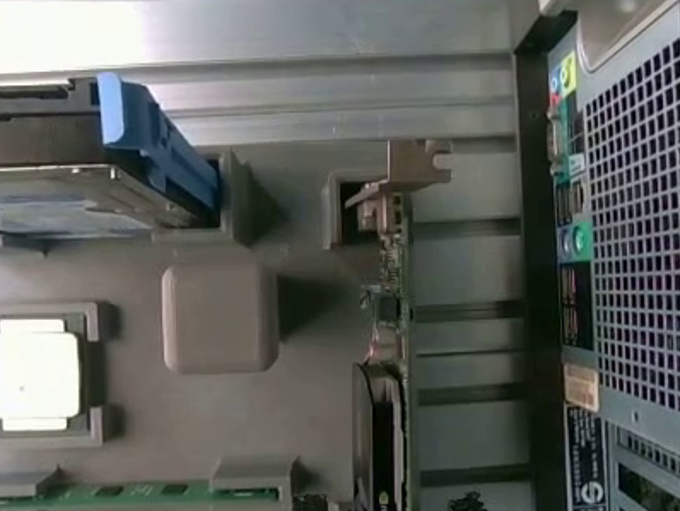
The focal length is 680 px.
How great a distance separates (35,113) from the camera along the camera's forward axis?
167 millimetres

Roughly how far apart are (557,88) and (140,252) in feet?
0.66

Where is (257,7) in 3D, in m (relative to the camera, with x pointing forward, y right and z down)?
(0.327, -0.039, -0.116)

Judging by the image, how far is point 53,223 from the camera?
0.25 m

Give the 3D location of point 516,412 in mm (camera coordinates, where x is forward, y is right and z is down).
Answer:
(316, 85, 76)

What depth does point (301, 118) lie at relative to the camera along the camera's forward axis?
12.77 inches

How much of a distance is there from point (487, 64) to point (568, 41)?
0.05 m

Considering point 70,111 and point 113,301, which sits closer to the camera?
point 70,111

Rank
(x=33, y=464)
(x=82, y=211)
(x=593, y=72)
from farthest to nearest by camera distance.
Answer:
(x=33, y=464)
(x=593, y=72)
(x=82, y=211)

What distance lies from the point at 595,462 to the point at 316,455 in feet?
0.42

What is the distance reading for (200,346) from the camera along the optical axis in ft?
0.57

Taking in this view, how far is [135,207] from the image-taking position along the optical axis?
8.95 inches

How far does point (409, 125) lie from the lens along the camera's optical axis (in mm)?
324

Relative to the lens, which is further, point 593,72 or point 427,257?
point 427,257

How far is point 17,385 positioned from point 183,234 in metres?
0.10

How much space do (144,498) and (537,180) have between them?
0.733 ft

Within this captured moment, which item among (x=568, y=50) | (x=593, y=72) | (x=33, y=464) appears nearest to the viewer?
(x=593, y=72)

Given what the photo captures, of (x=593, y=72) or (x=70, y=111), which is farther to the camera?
(x=593, y=72)

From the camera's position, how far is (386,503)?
0.23m

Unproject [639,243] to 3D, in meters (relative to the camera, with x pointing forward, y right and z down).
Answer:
(0.225, 0.101, -0.004)

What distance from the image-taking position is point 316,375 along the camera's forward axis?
1.031 feet

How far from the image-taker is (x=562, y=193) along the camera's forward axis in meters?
0.29

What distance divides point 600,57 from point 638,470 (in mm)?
164
